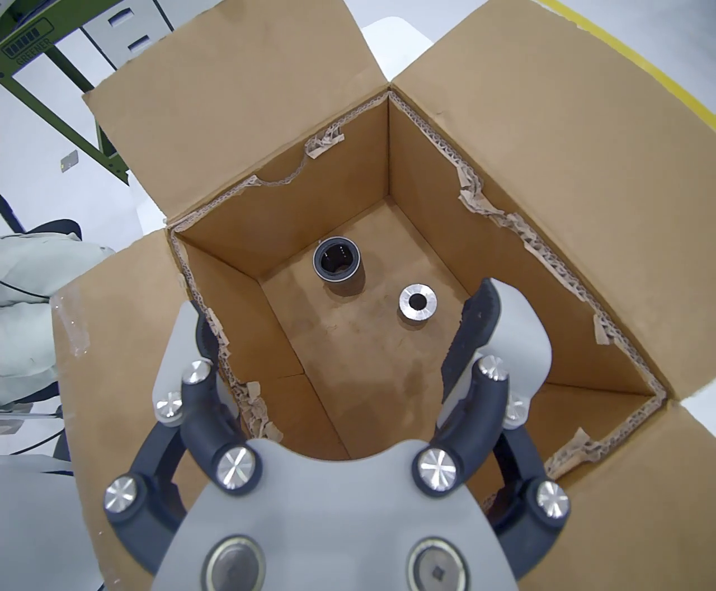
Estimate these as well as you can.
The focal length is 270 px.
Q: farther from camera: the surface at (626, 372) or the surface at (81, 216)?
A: the surface at (81, 216)
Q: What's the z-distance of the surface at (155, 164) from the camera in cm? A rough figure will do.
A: about 21 cm
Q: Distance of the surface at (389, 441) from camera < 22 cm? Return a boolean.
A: false
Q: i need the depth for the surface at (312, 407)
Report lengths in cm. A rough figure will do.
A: about 28 cm
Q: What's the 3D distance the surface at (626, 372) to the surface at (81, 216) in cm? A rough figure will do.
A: about 182 cm
